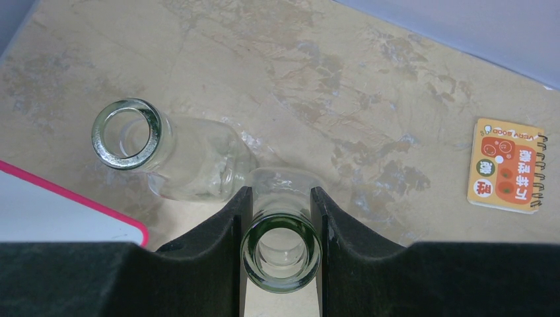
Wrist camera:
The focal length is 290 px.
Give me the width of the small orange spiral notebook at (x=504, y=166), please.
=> 8.4 cm
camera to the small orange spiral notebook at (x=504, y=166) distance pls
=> 34.8 cm
